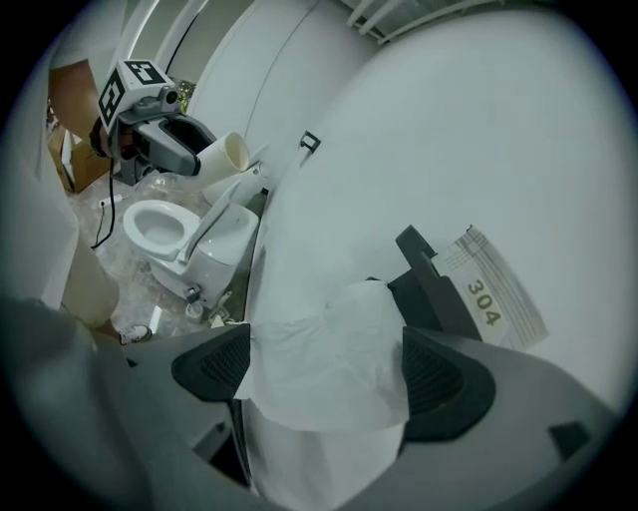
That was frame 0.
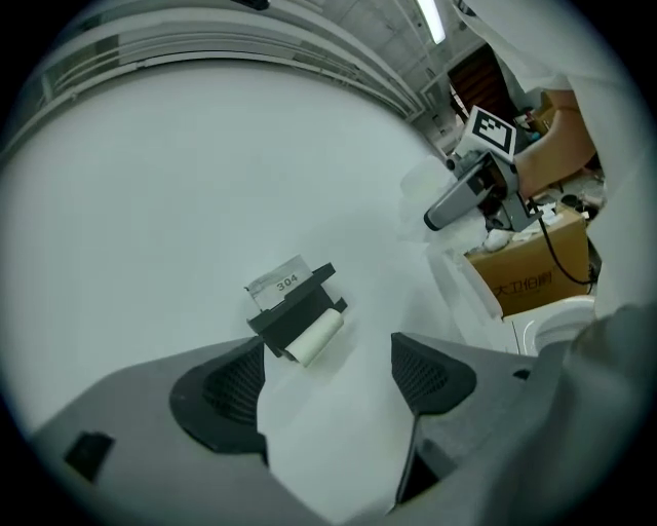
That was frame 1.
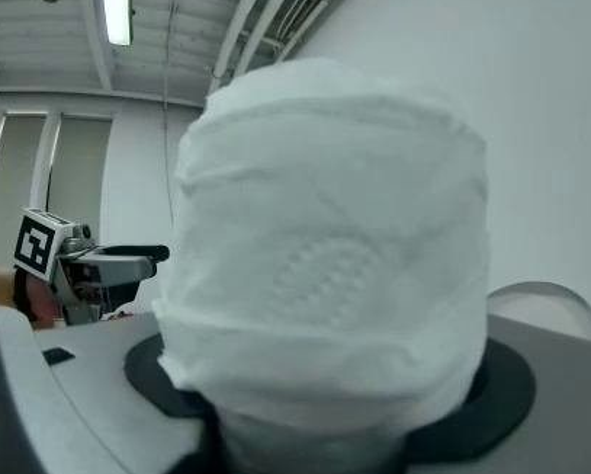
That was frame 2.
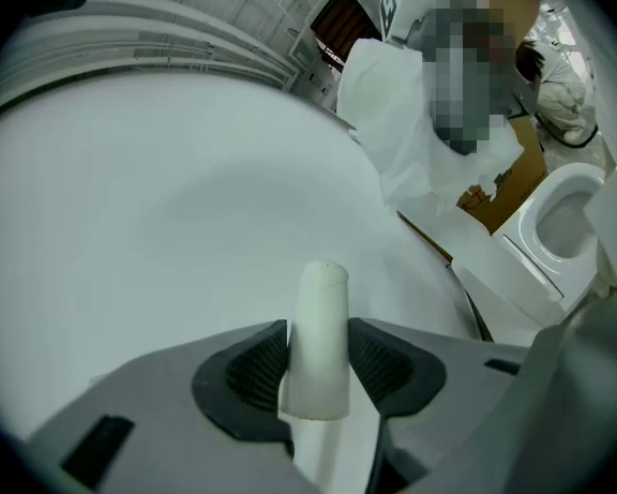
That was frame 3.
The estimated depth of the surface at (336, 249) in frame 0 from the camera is 36.2 cm.
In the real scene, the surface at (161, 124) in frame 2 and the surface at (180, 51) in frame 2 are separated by 95.1 cm, point to point.
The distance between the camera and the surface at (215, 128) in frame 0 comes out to 133.5 cm.
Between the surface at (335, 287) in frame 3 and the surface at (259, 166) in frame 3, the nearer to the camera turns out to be the surface at (335, 287) in frame 3.
